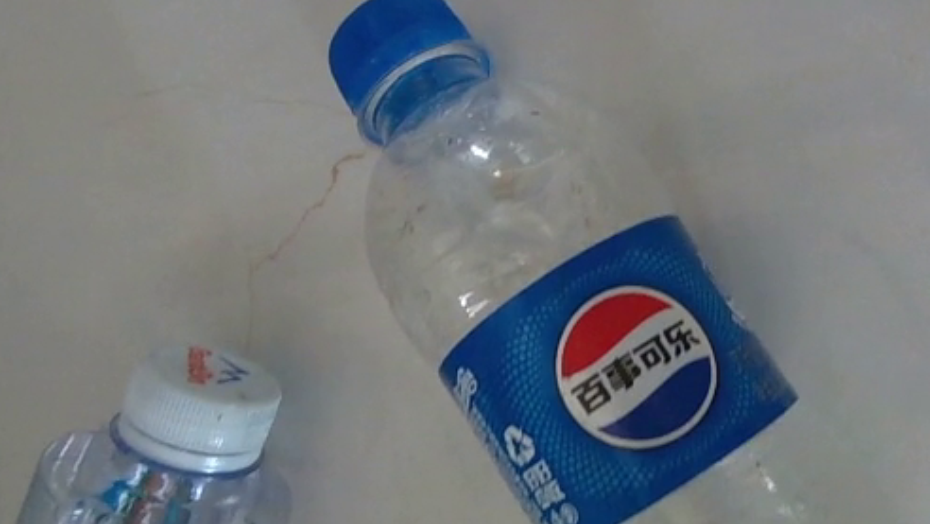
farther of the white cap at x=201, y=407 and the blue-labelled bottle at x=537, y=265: white cap
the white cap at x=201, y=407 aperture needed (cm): 3
